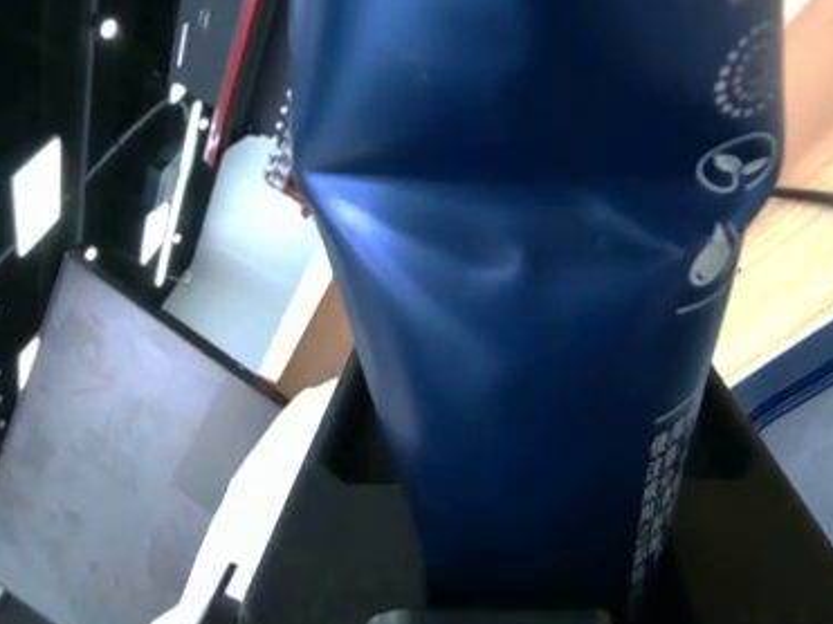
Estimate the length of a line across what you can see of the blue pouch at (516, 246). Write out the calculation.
True size ≈ 3.1 cm
Endpoints: (326, 246), (739, 246)
Size in the image = 739 − 326 = 413 px
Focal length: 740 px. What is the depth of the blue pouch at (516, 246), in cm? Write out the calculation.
Depth = focal length × true size ÷ size in the image = 740 × 3.1 ÷ 413 = 5.6 cm
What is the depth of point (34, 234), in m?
3.259
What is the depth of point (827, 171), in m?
0.286
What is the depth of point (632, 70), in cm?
4.7
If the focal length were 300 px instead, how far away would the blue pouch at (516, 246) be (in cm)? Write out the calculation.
Depth = focal length × true size ÷ size in the image = 300 × 3.1 ÷ 413 = 2.3 cm
